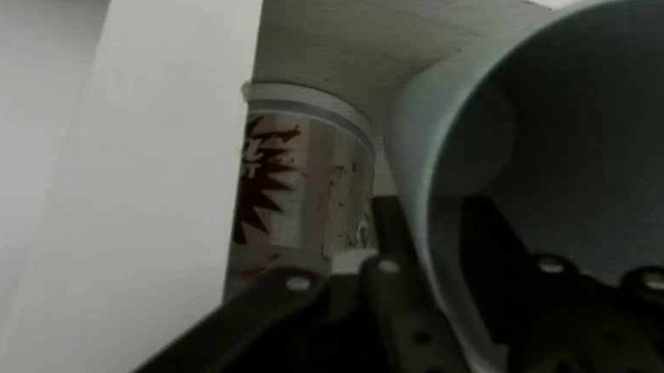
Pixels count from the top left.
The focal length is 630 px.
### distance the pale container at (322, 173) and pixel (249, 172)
That's roughly 1.2 inches.

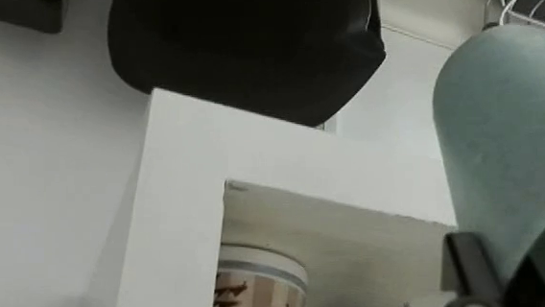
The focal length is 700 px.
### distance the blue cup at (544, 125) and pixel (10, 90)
That's roughly 22.8 inches.

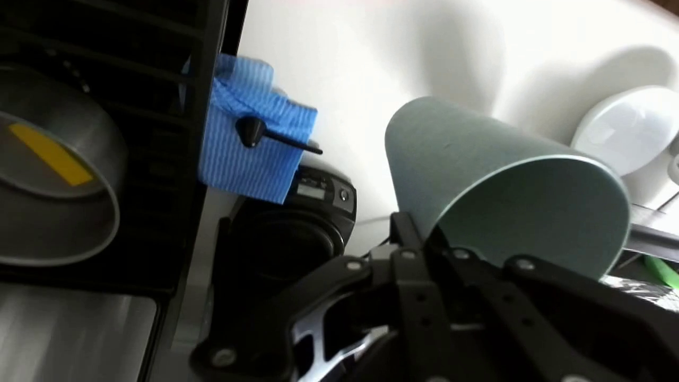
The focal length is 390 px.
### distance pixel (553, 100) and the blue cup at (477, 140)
That's roughly 15.6 inches.

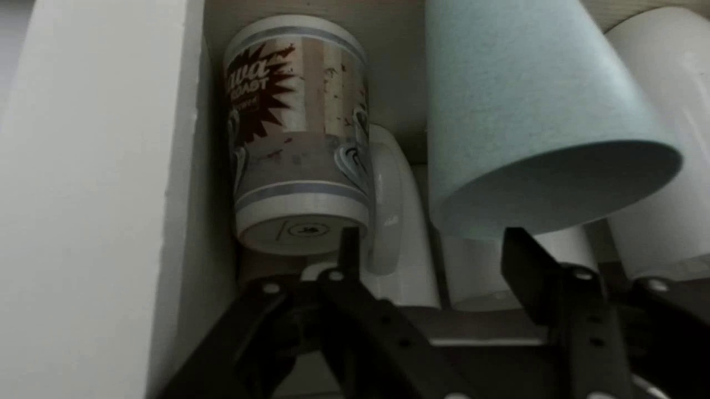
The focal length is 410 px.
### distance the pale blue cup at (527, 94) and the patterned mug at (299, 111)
That's roughly 4.5 inches.

